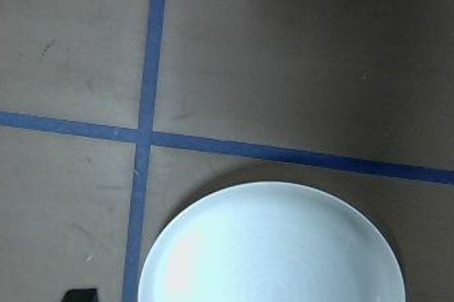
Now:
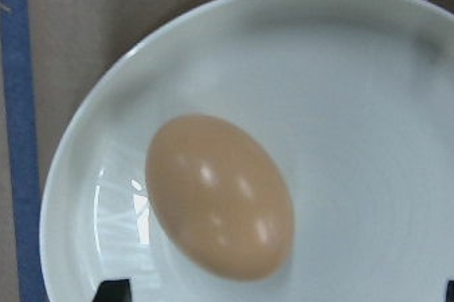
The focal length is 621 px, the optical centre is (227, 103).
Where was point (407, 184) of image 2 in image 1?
[328, 280]
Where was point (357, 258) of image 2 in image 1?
out of view
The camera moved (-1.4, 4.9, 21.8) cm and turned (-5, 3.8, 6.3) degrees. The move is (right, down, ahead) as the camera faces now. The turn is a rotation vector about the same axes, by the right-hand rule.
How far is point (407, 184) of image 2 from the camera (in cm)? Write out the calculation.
In image 1: (328, 280)
Lens distortion: small
Without the rotation = (328, 280) rotated by (5, -3.8, -6.3) degrees = (300, 212)
Disparity in x = 300 − 407 = -107 px
Pixels from centre = 300 − 227 = 73 px
Depth = (focal length × move right − pixels from centre × move ahead) / disparity = (621 × (-1.4) − 73 × 21.8) / (-107) = (-869.4 − 1591.4) / (-107) = -2460.8 / (-107) = 23.0 cm
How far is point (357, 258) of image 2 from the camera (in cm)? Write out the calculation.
In image 1: out of view, so can't triangulate
Depth ≈ 23.6 cm
